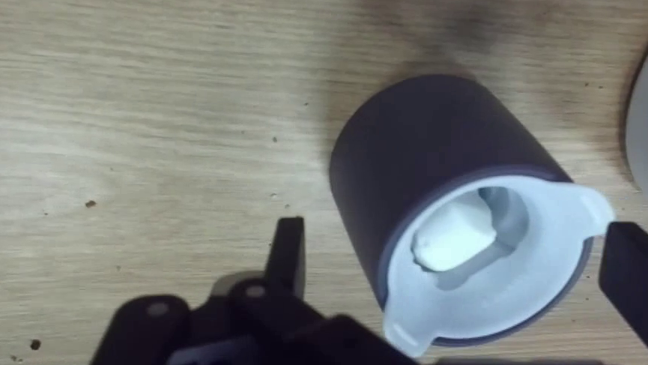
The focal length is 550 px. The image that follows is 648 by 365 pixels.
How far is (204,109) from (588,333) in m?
0.287

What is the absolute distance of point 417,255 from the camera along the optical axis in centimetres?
20.4

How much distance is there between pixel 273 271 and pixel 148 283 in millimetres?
178

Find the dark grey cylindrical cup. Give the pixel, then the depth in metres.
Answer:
[416, 154], 0.194 metres

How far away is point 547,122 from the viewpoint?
27.1 cm

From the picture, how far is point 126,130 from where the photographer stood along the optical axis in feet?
0.791

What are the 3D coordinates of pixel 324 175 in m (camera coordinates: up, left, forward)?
(0.003, -0.001, 0.268)

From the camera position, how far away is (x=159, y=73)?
0.230m

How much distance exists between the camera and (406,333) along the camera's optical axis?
18.7 cm

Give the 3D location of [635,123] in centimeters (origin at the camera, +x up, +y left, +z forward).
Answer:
(2.9, -15.3, 26.0)

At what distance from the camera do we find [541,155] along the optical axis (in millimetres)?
185

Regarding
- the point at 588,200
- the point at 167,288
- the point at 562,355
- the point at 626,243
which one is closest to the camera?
the point at 626,243

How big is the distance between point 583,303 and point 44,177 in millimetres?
311

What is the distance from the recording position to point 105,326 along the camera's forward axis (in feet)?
0.966

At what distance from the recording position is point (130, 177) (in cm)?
25.3

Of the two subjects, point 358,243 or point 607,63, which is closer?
point 358,243

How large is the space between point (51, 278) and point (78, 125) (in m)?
0.084

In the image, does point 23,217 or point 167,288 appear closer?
point 23,217
